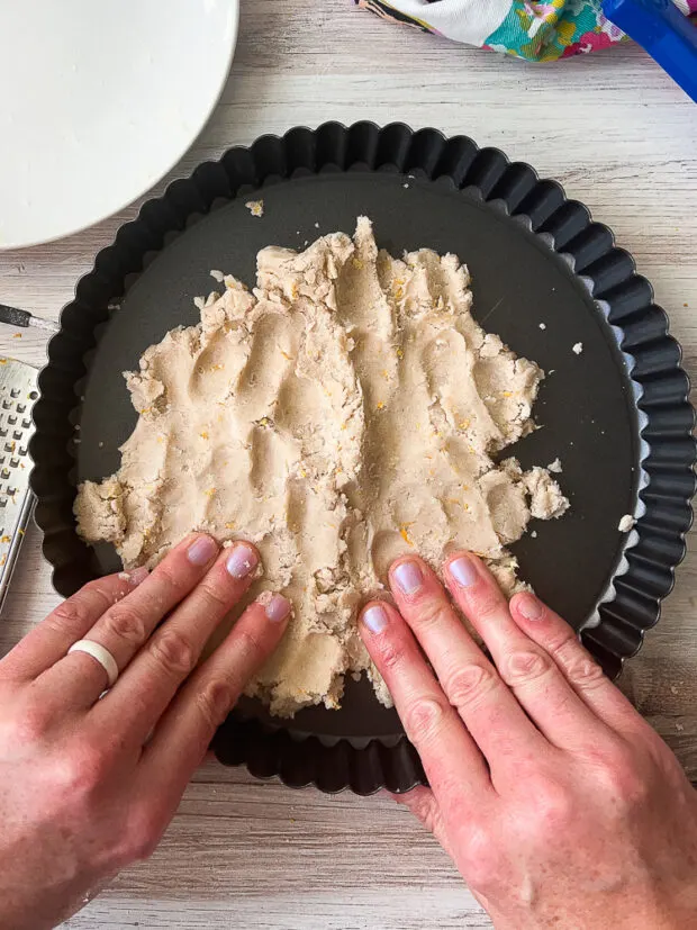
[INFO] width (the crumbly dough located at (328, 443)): 18.6 centimeters.
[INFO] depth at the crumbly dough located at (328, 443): 38.7 centimeters.
